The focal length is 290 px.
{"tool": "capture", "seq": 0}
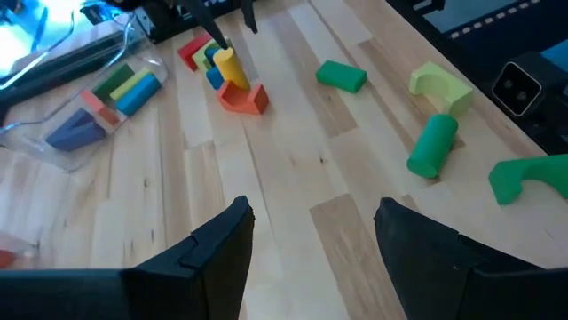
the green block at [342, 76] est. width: 0.035 meters
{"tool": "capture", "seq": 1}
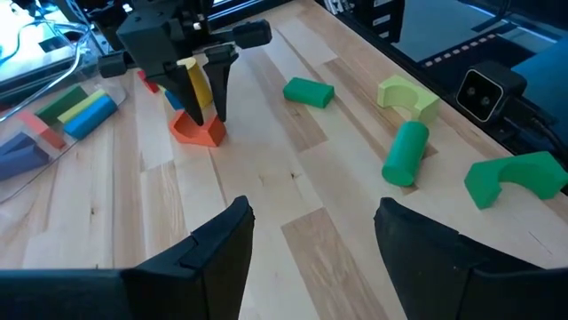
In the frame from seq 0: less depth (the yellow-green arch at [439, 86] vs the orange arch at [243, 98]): the yellow-green arch
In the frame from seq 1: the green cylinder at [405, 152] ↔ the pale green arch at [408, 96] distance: 0.086 meters
